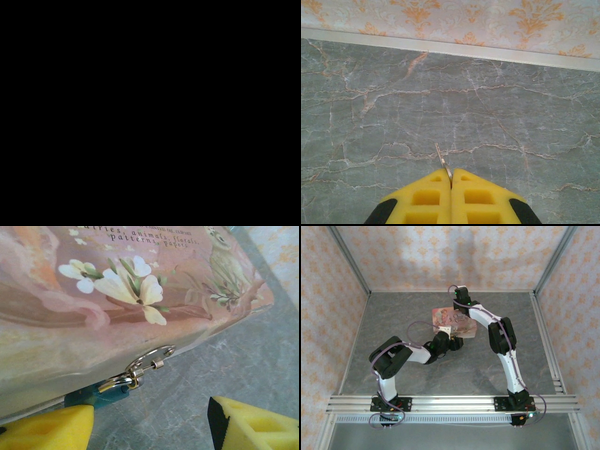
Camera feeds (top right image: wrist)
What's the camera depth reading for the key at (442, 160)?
I'd say 165 mm.
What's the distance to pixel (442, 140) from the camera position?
181 mm, roughly.
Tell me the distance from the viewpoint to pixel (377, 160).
That's 173 mm.
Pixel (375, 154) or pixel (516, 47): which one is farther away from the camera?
Pixel (516, 47) is further.
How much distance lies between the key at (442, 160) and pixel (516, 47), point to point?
Straight line: 183 mm.
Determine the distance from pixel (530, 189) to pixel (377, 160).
Just about 142 mm.
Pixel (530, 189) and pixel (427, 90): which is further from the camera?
Pixel (427, 90) is deeper.
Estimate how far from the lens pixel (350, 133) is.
About 184 mm.
